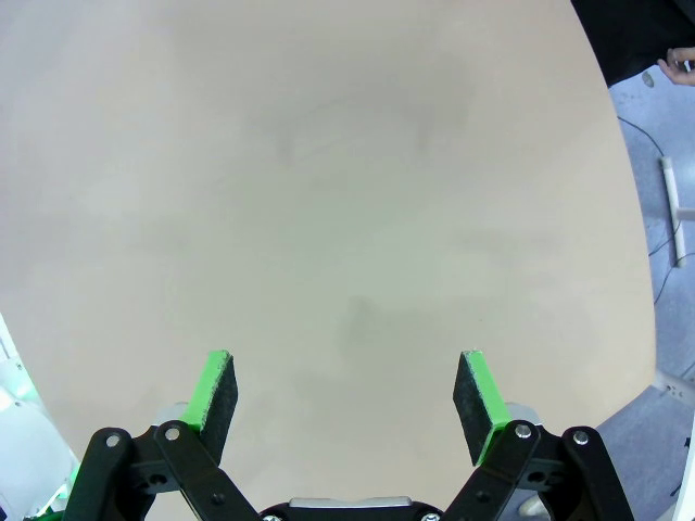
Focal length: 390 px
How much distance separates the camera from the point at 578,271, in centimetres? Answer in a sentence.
I'd say 31 cm.
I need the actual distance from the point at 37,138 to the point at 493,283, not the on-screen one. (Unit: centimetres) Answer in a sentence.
My estimate is 40 cm.
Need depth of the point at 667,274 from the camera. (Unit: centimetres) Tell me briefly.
Maybe 135 cm.
